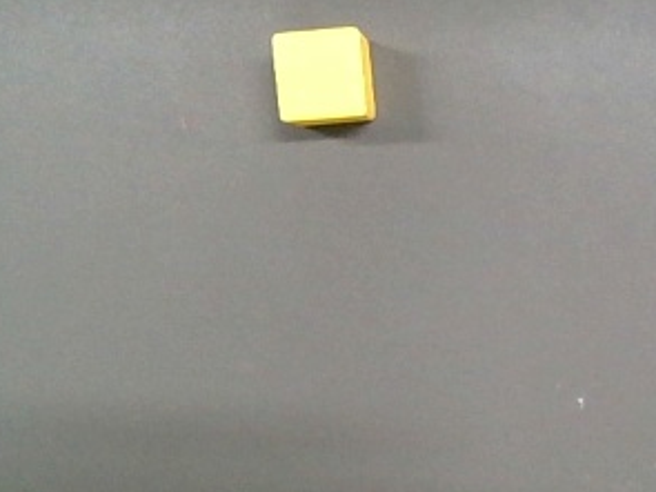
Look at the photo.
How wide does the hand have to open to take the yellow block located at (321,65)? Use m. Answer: About 0.054 metres.
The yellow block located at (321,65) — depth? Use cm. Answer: Close to 48.5 centimetres.
